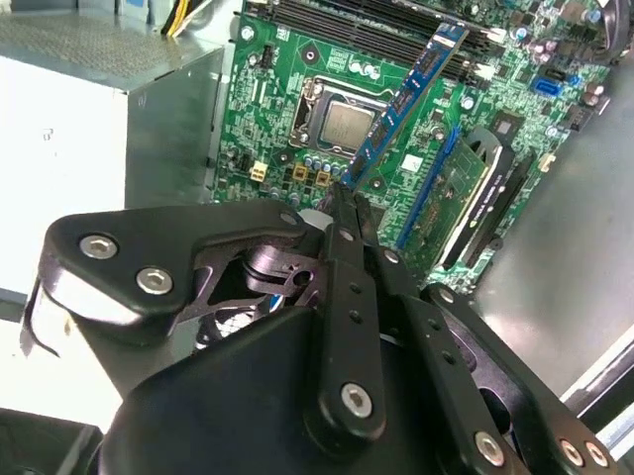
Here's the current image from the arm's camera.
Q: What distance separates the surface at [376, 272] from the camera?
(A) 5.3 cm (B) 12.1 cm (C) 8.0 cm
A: B
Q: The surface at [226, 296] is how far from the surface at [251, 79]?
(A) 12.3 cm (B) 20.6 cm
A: B
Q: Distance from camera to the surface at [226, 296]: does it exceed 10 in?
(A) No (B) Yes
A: A
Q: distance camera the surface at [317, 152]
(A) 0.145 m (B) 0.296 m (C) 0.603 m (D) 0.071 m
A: B
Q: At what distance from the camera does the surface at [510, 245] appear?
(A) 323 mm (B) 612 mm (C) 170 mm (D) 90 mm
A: A
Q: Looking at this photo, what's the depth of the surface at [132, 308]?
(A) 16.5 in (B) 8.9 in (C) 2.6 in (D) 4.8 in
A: C
